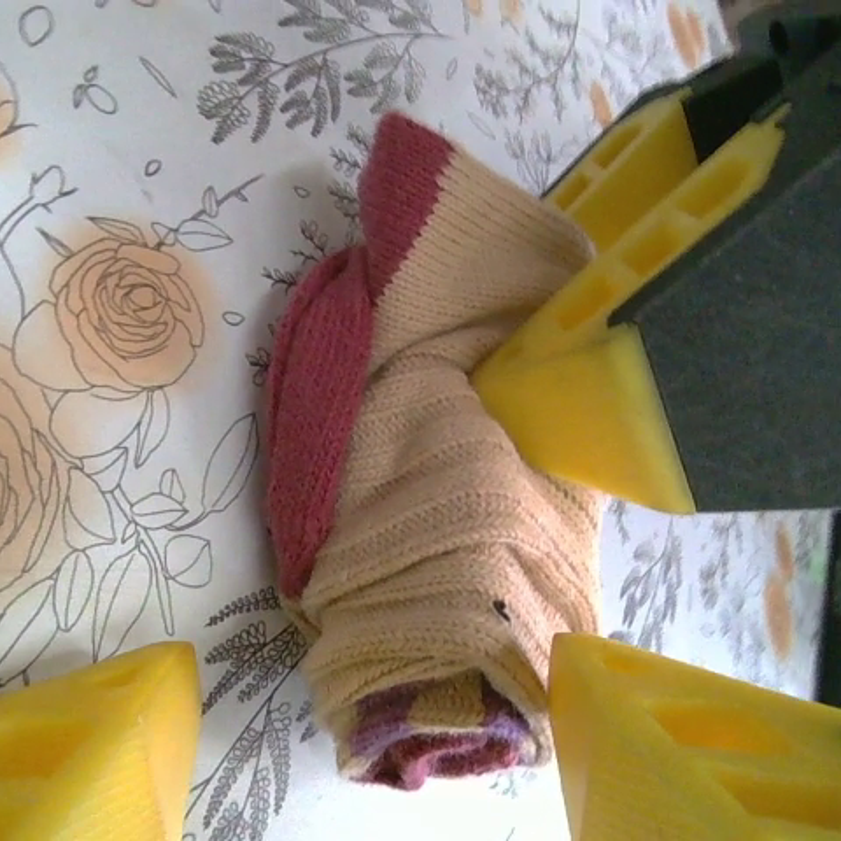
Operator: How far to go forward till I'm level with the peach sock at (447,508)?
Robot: 1.9 centimetres.
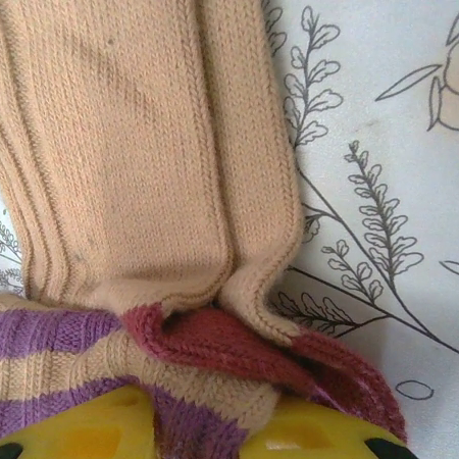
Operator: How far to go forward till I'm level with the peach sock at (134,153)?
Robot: 1.9 centimetres.
